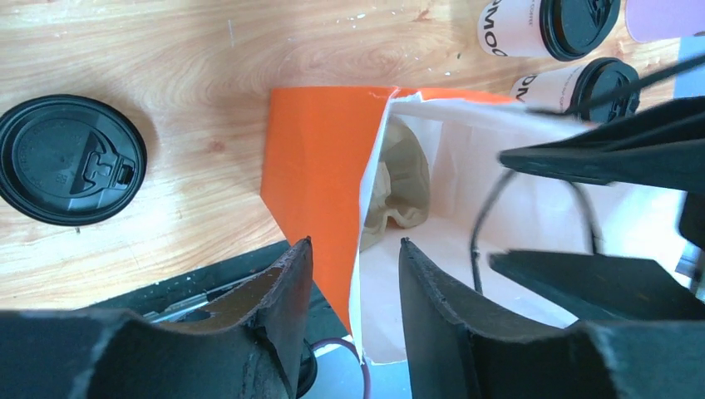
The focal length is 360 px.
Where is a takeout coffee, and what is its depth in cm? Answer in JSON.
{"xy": [527, 28], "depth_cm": 35.9}
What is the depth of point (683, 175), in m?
0.109
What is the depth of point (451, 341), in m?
0.068
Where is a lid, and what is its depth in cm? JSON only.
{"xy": [71, 145], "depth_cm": 26.1}
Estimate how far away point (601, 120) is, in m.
0.393
